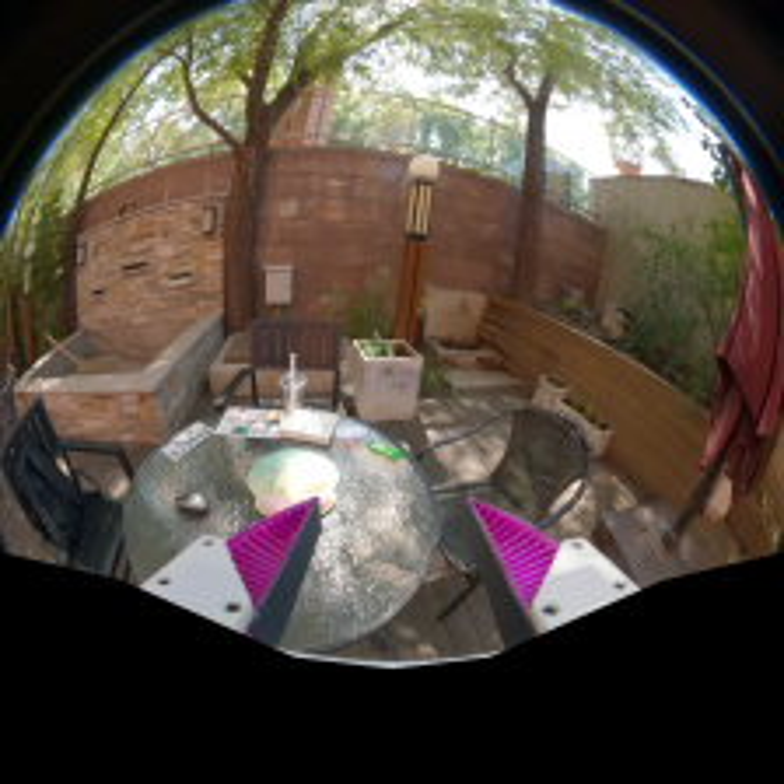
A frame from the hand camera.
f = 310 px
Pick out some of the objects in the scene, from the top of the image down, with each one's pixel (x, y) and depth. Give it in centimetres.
1. lamp post: [425, 169], 200.1 cm
2. brown wooden chair: [274, 341], 148.8 cm
3. white square planter: [383, 386], 218.0 cm
4. clear plastic cup: [292, 390], 90.9 cm
5. white square planter: [547, 393], 257.7 cm
6. white square planter: [600, 439], 206.6 cm
7. green object: [379, 446], 84.4 cm
8. black wicker chair: [544, 470], 106.6 cm
9. computer mouse: [194, 505], 52.8 cm

